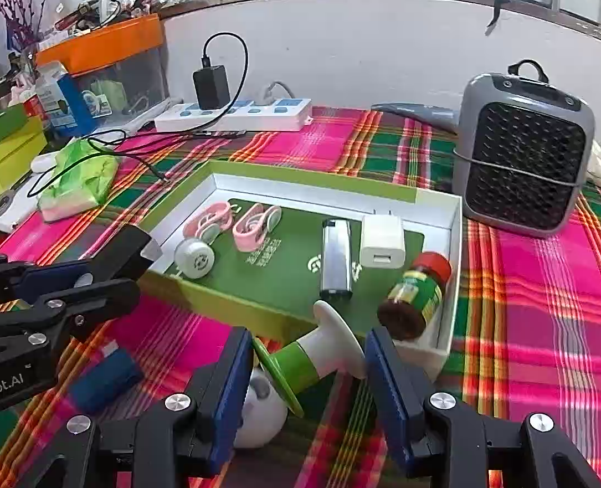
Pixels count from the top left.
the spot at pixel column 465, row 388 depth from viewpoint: 0.17m
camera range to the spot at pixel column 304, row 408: 0.17m
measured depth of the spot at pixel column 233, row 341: 0.10m
